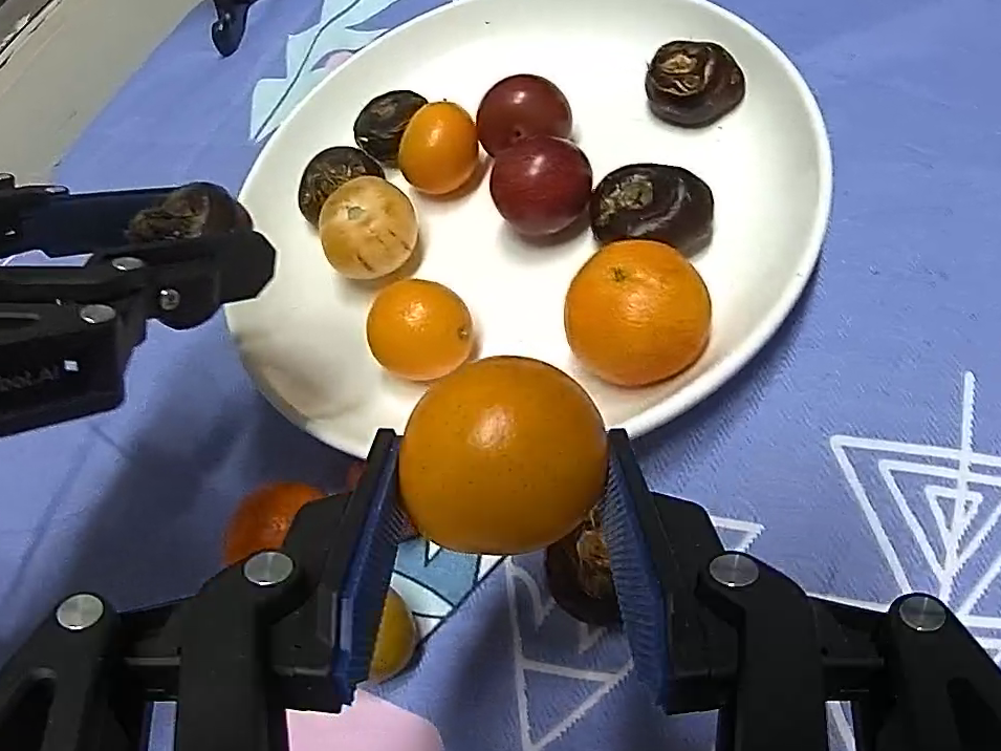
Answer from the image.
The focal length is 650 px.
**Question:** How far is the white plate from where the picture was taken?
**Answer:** 23.9 cm

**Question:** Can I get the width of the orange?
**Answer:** 3.5 cm

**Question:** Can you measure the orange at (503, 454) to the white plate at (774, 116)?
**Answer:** 20.1 cm

